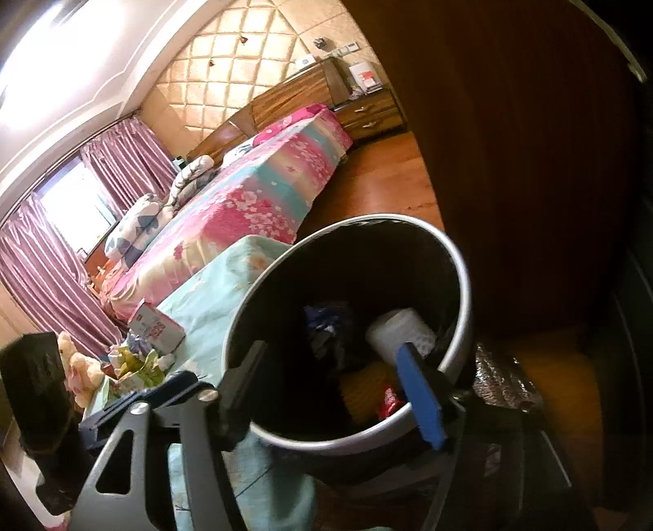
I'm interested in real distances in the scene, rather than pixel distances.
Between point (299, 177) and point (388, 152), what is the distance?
0.693 metres

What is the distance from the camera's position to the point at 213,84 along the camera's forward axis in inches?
67.73

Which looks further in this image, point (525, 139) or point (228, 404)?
point (525, 139)

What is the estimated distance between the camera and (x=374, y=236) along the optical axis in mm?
195

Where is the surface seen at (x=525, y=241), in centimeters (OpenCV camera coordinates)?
(25.2, -5.0, 25.2)

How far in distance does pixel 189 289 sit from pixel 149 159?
2.940m

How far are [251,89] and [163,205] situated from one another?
135.8cm

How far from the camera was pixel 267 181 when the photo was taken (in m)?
0.924

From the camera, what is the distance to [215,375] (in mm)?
212

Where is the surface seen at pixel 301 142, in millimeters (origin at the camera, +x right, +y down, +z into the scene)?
(-159, -736, 1203)

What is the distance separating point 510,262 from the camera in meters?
0.279

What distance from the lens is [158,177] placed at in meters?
2.262

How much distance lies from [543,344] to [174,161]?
3.447 m

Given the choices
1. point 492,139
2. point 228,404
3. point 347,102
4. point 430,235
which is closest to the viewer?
point 228,404

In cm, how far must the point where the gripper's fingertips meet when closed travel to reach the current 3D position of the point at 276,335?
9.5

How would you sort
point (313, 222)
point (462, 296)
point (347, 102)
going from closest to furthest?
point (462, 296), point (313, 222), point (347, 102)

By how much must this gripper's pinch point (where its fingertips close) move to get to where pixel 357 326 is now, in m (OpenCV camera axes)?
(0.024, 0.006, 0.103)

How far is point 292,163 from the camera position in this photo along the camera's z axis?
108.7 centimetres

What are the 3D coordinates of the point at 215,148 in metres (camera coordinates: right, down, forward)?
(-1.226, -1.403, 2.208)

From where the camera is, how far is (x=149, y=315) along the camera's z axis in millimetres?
265

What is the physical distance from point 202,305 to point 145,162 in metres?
2.985

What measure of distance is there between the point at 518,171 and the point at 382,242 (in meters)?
0.191

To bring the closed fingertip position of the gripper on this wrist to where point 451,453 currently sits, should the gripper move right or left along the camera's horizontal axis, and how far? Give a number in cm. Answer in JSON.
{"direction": "right", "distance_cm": 3.3}

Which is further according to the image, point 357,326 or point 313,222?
point 313,222

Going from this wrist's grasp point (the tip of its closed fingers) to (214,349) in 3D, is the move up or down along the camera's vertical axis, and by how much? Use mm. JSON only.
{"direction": "down", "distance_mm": 37}

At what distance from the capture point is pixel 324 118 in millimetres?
1526

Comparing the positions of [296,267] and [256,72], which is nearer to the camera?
[296,267]
